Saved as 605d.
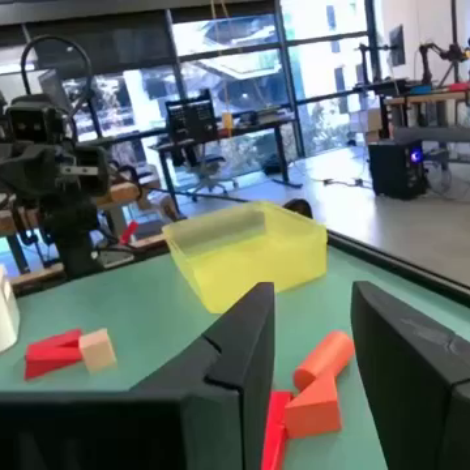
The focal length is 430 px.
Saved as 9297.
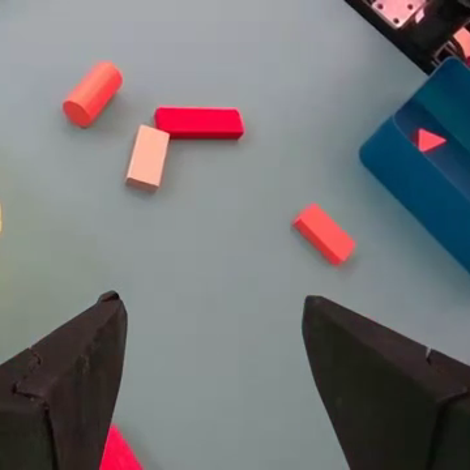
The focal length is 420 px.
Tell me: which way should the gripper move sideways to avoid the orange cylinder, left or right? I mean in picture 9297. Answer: right
